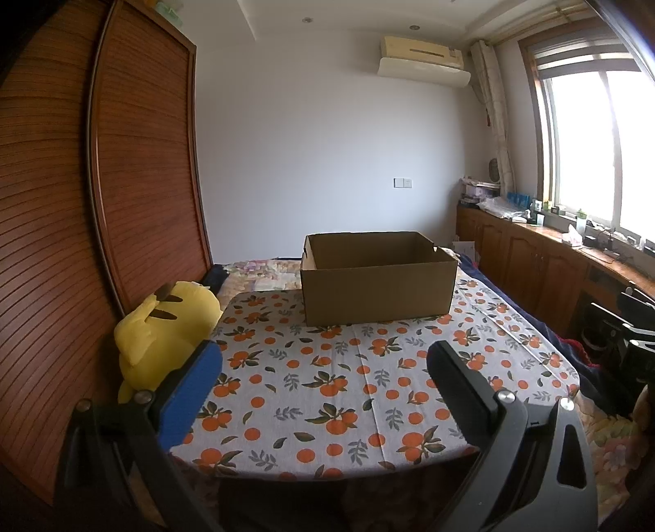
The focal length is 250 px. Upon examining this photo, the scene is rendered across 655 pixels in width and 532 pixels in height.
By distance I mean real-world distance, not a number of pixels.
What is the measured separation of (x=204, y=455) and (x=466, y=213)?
8.096 ft

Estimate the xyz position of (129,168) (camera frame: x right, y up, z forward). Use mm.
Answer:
(-664, 345, 602)

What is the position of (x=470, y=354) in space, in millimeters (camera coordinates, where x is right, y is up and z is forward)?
(254, -146, 371)

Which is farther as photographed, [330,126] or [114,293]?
[330,126]

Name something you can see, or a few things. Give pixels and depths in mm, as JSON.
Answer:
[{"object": "open brown cardboard box", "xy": [379, 278], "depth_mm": 449}, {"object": "orange-fruit patterned cloth", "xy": [328, 385], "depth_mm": 347}, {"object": "wooden slatted wardrobe", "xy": [135, 172], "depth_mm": 643}, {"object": "yellow plush toy", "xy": [164, 332], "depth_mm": 558}]

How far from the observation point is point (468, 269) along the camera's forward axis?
4.259ft

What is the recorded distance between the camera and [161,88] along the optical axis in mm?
676

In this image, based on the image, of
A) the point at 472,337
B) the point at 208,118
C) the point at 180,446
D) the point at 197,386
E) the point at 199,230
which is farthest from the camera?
the point at 208,118

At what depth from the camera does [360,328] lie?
478 millimetres

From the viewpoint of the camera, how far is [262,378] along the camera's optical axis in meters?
0.361

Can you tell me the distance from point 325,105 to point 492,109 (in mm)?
1529

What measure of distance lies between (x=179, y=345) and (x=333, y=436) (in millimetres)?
498

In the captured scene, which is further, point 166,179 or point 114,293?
point 166,179

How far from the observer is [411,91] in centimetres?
178.3

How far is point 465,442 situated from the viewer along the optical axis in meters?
0.221

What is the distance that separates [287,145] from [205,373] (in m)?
2.207

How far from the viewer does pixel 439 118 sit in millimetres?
1882

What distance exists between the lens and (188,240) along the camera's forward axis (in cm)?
107.9
